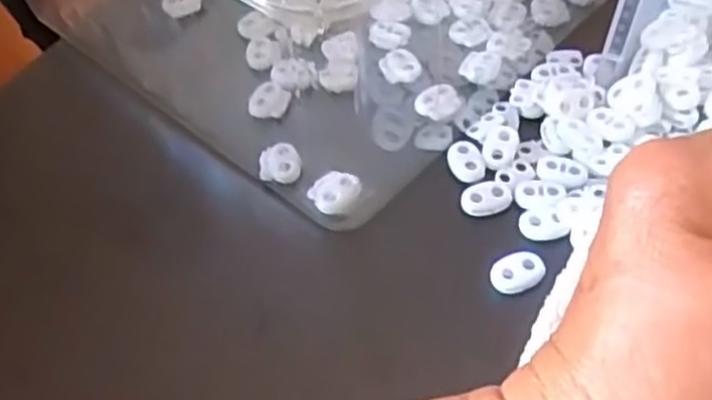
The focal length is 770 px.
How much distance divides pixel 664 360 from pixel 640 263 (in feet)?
0.074

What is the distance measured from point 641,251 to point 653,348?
0.023m

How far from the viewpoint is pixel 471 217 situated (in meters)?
0.341

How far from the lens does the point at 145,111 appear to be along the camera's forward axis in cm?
39.6

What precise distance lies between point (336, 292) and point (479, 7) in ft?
0.599

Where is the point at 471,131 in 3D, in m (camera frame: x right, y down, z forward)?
(0.055, -0.033, 0.369)

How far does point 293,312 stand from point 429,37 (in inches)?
6.50

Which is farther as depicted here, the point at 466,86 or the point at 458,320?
the point at 466,86

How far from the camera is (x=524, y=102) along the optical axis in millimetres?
373

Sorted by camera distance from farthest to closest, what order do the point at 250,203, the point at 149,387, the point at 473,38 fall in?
1. the point at 473,38
2. the point at 250,203
3. the point at 149,387

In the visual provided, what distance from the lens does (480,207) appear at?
0.341 m

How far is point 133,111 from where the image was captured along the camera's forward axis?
0.397 m

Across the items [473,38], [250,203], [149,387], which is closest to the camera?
[149,387]

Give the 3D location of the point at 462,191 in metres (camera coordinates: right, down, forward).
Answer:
(0.047, -0.004, 0.346)

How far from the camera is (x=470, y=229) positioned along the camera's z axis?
33.9cm

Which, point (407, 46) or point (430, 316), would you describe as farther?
point (407, 46)

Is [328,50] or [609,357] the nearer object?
[609,357]

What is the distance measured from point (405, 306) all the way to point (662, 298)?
168mm

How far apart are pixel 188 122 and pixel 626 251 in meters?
0.248

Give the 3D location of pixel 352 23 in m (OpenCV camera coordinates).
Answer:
(-0.002, -0.096, 0.417)

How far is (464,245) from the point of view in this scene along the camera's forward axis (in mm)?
337

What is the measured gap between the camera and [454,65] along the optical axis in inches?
15.52

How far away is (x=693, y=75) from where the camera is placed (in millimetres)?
351
